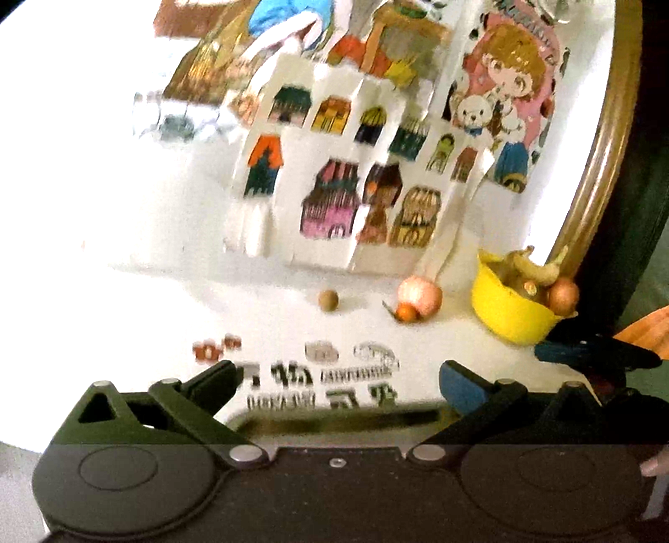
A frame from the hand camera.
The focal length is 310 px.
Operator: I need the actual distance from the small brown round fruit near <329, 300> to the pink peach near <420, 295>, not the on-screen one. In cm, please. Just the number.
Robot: 13.7
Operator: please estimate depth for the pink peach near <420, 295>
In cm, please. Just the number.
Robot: 44.8
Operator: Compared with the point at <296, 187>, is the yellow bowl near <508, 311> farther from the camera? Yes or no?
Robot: Yes
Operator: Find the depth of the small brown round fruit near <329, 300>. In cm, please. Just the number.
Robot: 42.0
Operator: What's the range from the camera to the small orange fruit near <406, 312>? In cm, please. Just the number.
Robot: 44.5
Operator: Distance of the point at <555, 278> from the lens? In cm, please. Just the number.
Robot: 41.1
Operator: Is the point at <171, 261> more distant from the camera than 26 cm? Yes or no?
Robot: Yes
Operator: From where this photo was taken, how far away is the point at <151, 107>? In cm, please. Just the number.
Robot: 26.4
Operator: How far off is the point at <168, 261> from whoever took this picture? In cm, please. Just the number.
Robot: 37.6
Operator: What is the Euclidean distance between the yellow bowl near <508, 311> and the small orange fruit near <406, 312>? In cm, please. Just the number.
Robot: 17.5
